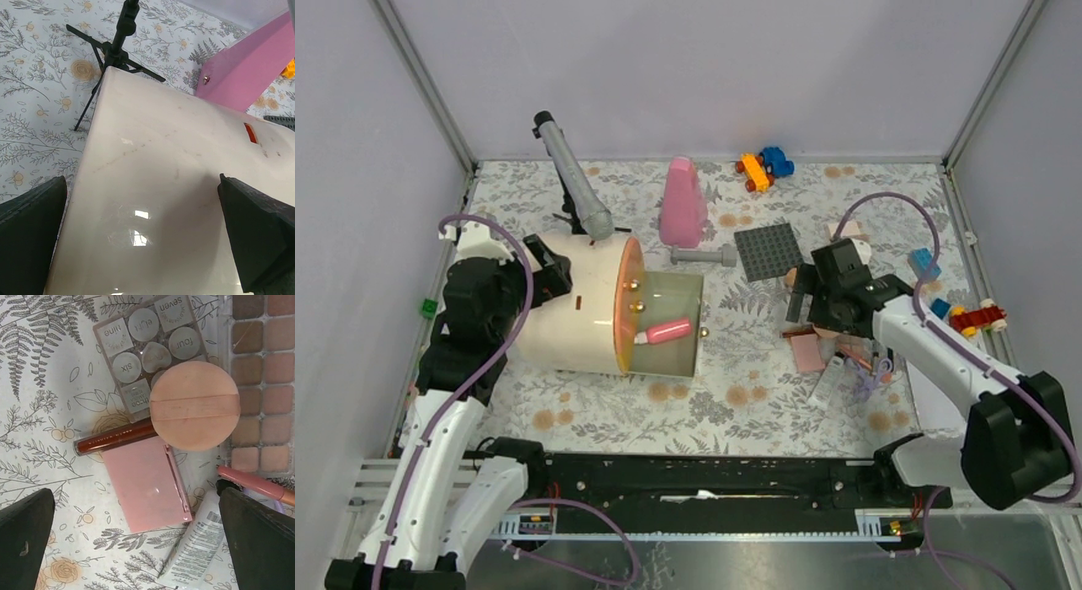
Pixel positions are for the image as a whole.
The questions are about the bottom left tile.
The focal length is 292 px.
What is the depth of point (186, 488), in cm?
23.3
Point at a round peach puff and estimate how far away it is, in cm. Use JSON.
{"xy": [195, 406], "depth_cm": 18.8}
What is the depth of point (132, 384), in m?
0.202
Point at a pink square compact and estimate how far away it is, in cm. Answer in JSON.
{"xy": [146, 486], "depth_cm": 22.5}
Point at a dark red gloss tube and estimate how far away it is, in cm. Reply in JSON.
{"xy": [116, 436], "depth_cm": 21.5}
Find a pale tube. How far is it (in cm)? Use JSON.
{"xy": [197, 546], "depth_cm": 23.1}
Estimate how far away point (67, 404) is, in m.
0.224
